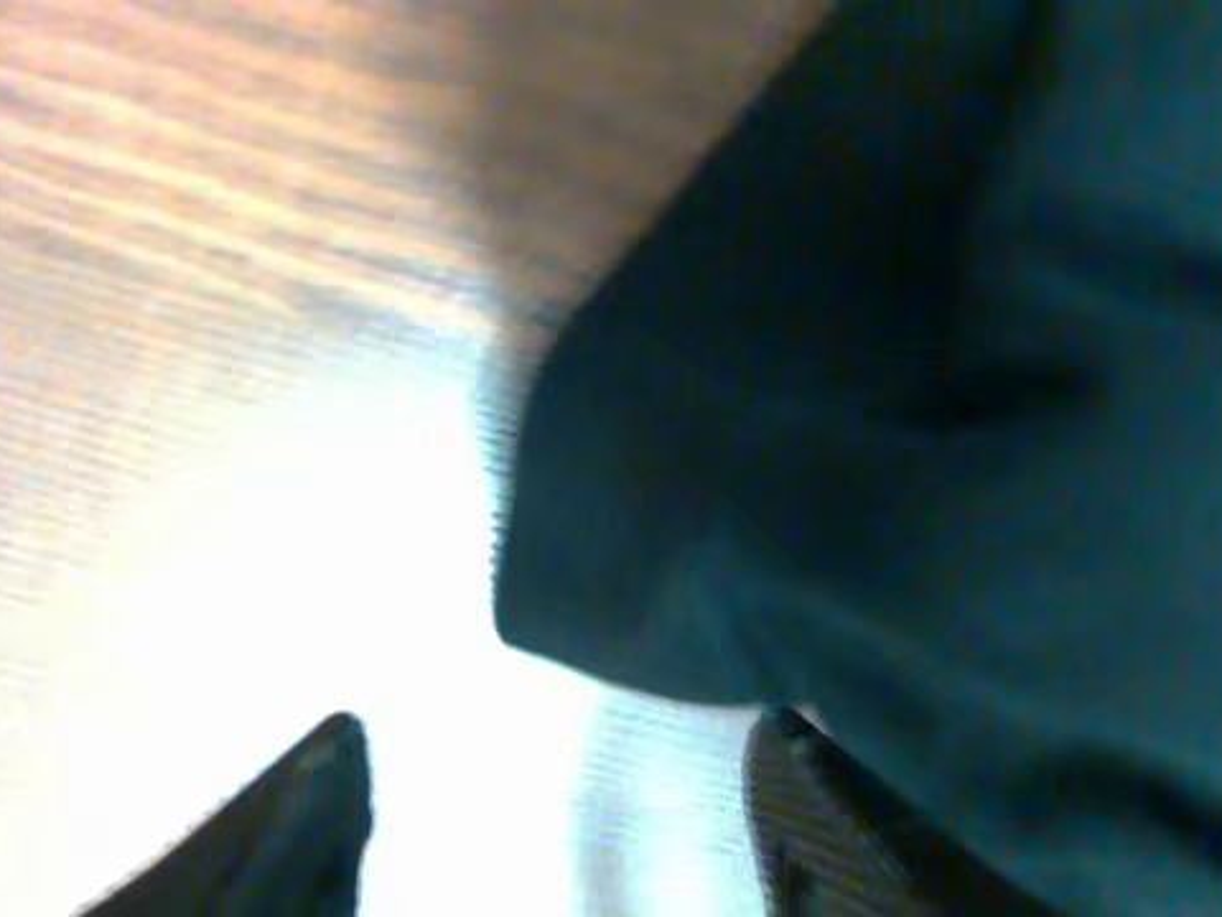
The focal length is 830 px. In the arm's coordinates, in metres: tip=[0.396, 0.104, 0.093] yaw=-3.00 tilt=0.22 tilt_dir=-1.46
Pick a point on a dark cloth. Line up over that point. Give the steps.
Dark cloth: at (945, 467)
Going straight down, the gripper lands at: (556, 505)
Gap right in the picture ≈ 0.087 m
Gap up in the picture ≈ 0.011 m
Picture right, in the arm's axes = (cos(yaw), sin(yaw)) = (cos(-3.00), sin(-3.00)) = (-0.990, -0.141)
Picture up, in the arm's axes = (-sin(yaw), cos(yaw)) = (0.141, -0.990)
Move = gap right × picture right + gap up × picture up = 0.087 × (-0.990, -0.141) + 0.011 × (0.141, -0.990) = (-0.085, -0.023) m
Target = tip + move = (0.396, 0.104) + (-0.085, -0.023) = (0.311, 0.081) m
Length of the move = √((-0.085)² + (-0.023)²) = 0.088 m
Lined up before moving (within 0.02 m)? 0.088 ≥ 0.02, so no
